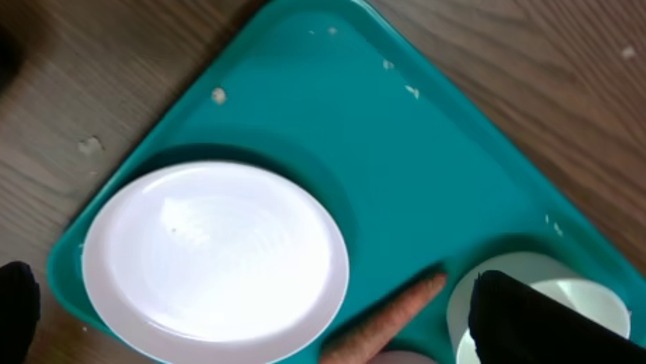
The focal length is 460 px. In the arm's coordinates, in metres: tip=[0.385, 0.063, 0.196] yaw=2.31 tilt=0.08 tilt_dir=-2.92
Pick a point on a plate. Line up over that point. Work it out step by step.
Plate: at (216, 258)
Spot straight below the gripper: (241, 61)
Offset right in the image ≈ -0.018 m
Offset up in the image ≈ -0.146 m
Image right, in the arm's axes = (cos(yaw), sin(yaw)) = (cos(2.31), sin(2.31)) = (-0.674, 0.739)
Image up, in the arm's axes = (-sin(yaw), cos(yaw)) = (-0.739, -0.674)
Move = offset right * image right + offset up * image up = -0.018 * (-0.674, 0.739) + (-0.146) * (-0.739, -0.674) = (0.120, 0.085) m
New position = tip + move = (0.385, 0.063) + (0.120, 0.085) = (0.505, 0.148) m
Distance to move = sqrt(0.120^2 + 0.085^2) = 0.147 m
Lined up already (within 0.02 m)? 0.147 >= 0.02, so no
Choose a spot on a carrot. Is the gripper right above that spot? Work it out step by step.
Carrot: at (348, 352)
Spot straight below the gripper: (241, 61)
Offset right in the image ≈ 0.083 m
Offset up in the image ≈ -0.224 m
Image right, in the arm's axes = (cos(yaw), sin(yaw)) = (cos(2.31), sin(2.31)) = (-0.674, 0.739)
Image up, in the arm's axes = (-sin(yaw), cos(yaw)) = (-0.739, -0.674)
Move = offset right * image right + offset up * image up = 0.083 * (-0.674, 0.739) + (-0.224) * (-0.739, -0.674) = (0.110, 0.212) m
New position = tip + move = (0.385, 0.063) + (0.110, 0.212) = (0.495, 0.275) m
Distance to move = sqrt(0.110^2 + 0.212^2) = 0.239 m
Lined up (within 0.02 m)? 0.239 >= 0.02, so no
